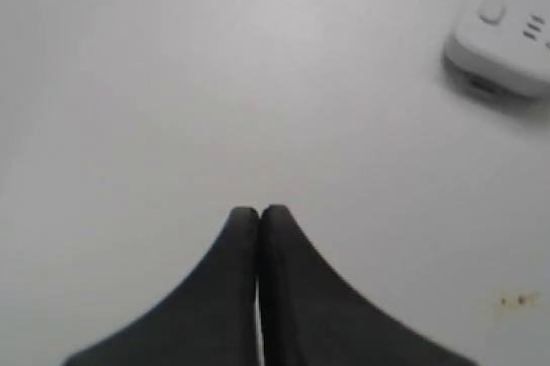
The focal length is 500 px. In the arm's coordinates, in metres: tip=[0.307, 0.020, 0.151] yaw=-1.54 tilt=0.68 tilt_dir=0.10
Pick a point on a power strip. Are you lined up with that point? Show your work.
Power strip: at (528, 9)
Going straight down, the gripper lands at: (276, 282)
Gap right in the image ≈ 0.153 m
Gap up in the image ≈ 0.156 m
Image right, in the arm's axes = (cos(yaw), sin(yaw)) = (cos(-1.54), sin(-1.54)) = (0.031, -1.000)
Image up, in the arm's axes = (-sin(yaw), cos(yaw)) = (1.000, 0.031)
Move = gap right × image right + gap up × image up = 0.153 × (0.031, -1.000) + 0.156 × (1.000, 0.031) = (0.161, -0.148) m
Target = tip + move = (0.307, 0.020) + (0.161, -0.148) = (0.468, -0.128) m
Distance to move = √(0.161² + (-0.148)²) = 0.219 m
Lined up (within 0.02 m)? 0.219 ≥ 0.02, so no
